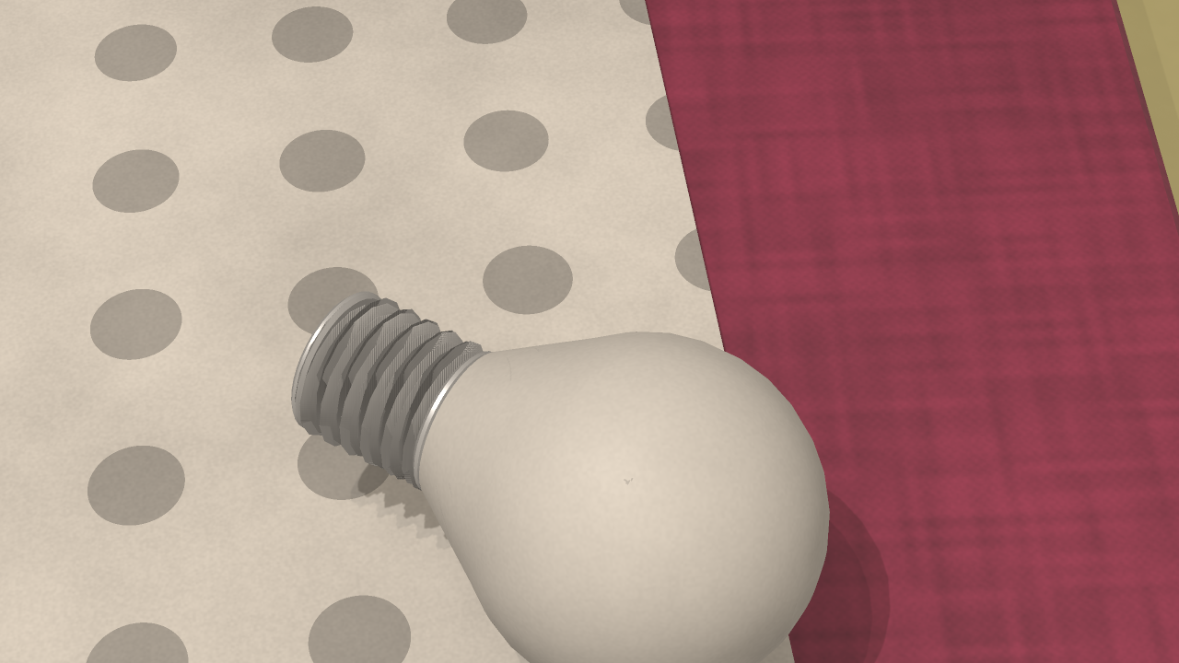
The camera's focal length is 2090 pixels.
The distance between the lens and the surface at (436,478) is 322 mm.
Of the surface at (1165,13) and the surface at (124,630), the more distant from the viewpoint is the surface at (1165,13).
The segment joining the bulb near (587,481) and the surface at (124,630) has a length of 94 mm.
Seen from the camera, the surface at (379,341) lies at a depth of 334 mm.
